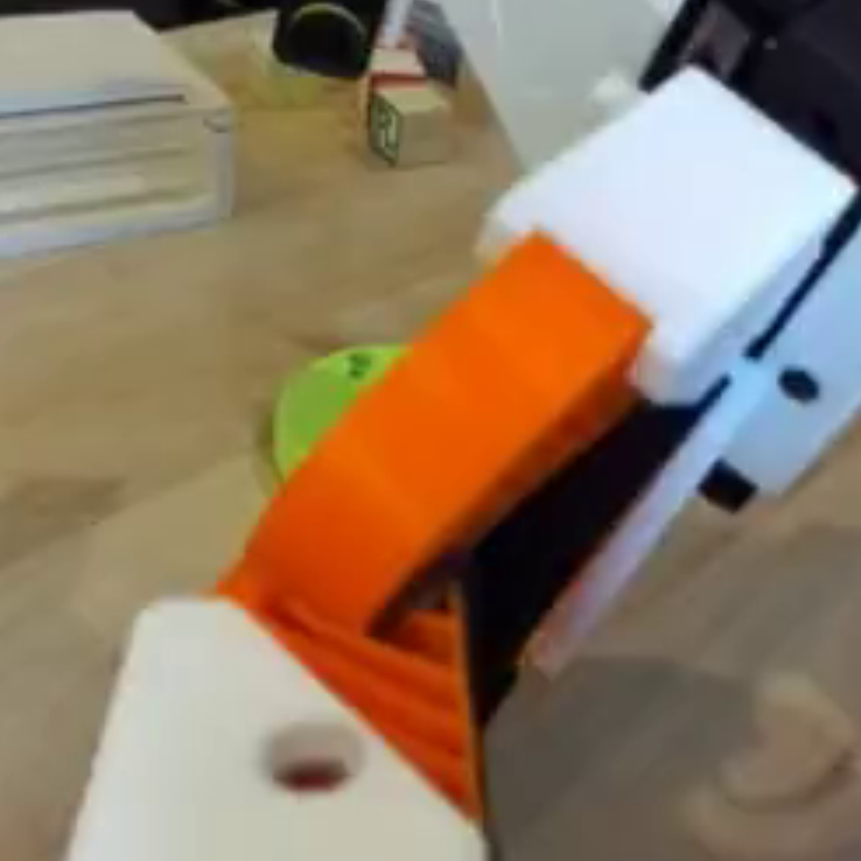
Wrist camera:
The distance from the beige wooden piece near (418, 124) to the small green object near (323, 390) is 221 mm.
